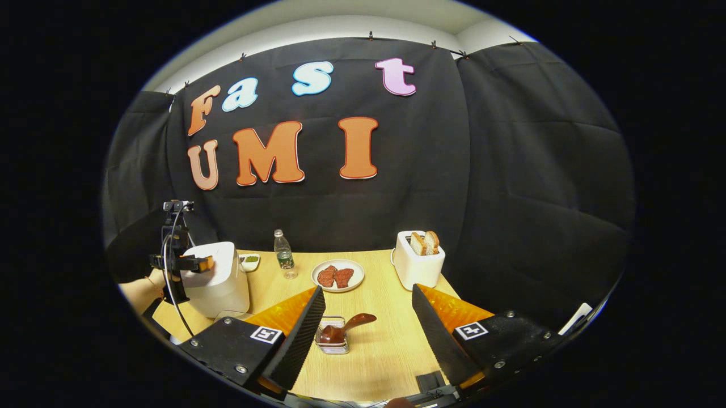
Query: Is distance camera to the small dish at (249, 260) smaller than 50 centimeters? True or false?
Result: false
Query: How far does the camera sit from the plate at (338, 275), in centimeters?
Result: Somewhere near 62.5 centimeters.
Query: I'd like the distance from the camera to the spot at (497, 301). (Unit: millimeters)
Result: That's 585 millimeters.
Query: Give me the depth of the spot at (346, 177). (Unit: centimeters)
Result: Roughly 77.5 centimeters from the viewpoint.
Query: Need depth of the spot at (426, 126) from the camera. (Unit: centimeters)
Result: It's about 71.7 centimeters away.
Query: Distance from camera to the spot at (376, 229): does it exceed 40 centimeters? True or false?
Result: true
